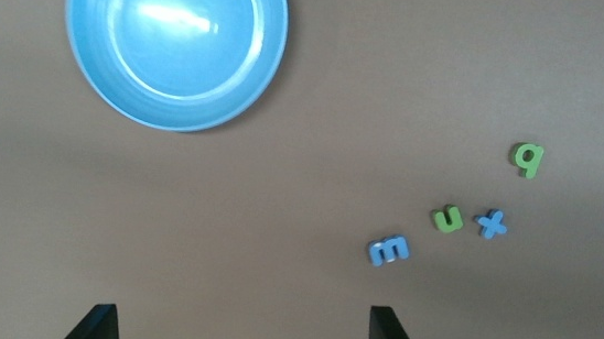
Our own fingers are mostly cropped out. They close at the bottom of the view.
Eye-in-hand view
Input: alignment move for the blue plate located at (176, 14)?
Output: Left: 0.077 m, up: 0.184 m.
Input: depth from camera for the blue plate
Output: 0.396 m.
